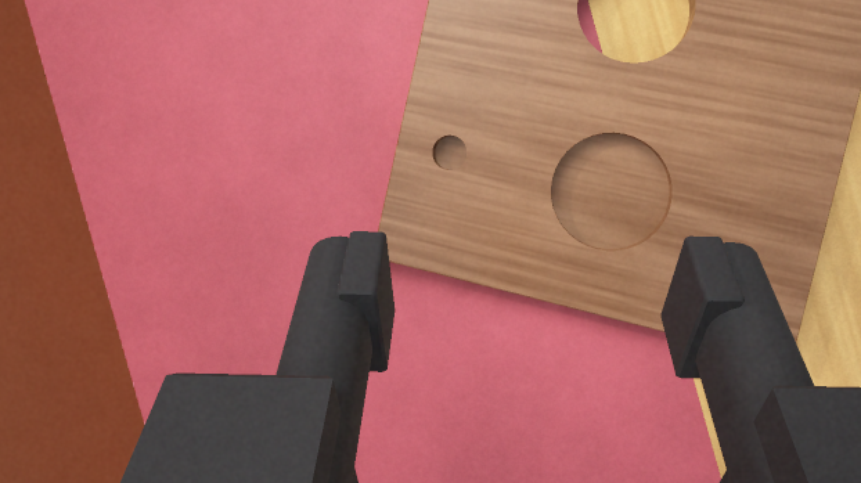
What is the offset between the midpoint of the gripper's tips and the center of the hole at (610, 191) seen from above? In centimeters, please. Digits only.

2.5

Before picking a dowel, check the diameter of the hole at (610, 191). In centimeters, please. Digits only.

4.0

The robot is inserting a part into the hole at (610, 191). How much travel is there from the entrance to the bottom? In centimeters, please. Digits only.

0.6

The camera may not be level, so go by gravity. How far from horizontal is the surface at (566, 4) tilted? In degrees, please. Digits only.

0

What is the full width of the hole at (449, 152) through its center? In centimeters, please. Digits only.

1.2

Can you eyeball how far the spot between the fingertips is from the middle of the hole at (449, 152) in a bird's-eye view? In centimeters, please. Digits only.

4.2

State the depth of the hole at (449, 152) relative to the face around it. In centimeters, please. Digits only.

0.5

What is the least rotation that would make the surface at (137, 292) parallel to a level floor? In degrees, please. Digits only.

0

